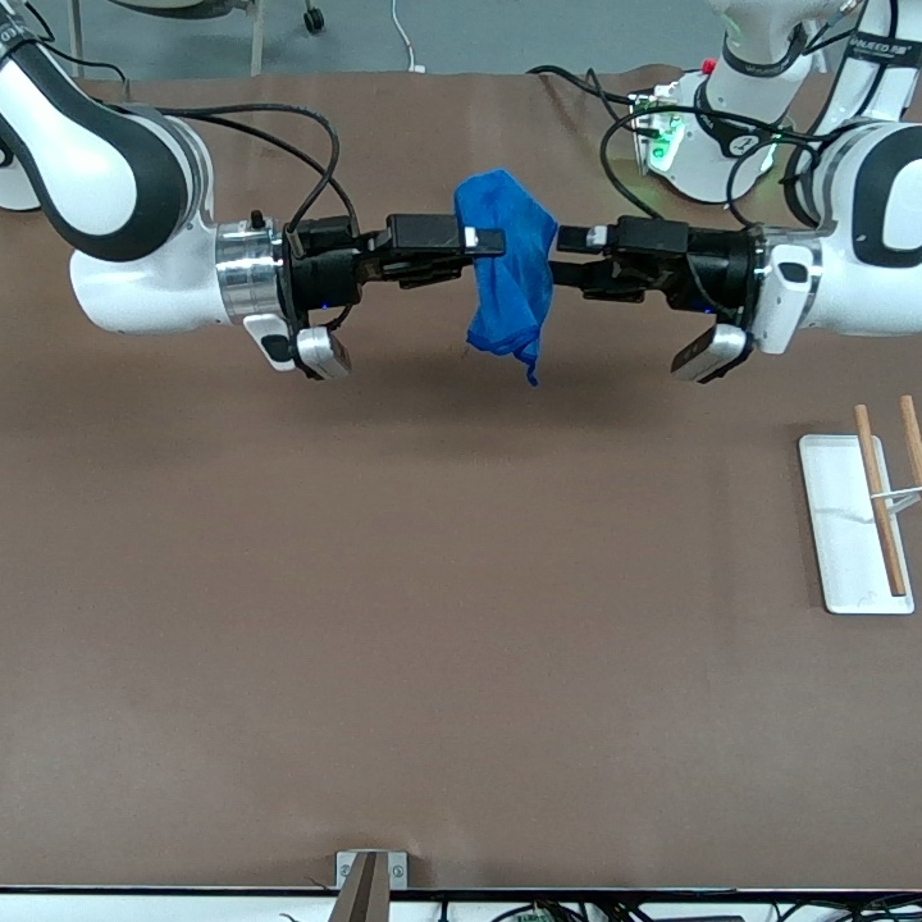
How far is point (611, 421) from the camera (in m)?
1.166
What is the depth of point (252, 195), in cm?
129.4
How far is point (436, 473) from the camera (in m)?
1.145
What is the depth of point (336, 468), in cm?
114.5
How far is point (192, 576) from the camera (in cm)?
109.9
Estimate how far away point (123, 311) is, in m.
0.698
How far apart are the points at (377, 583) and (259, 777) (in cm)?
27.8
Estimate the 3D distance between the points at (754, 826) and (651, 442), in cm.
48.8
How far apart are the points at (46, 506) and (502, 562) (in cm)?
62.0
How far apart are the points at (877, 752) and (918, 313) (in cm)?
57.7
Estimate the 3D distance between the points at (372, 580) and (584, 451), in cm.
34.1
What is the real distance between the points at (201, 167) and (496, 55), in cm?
211.1
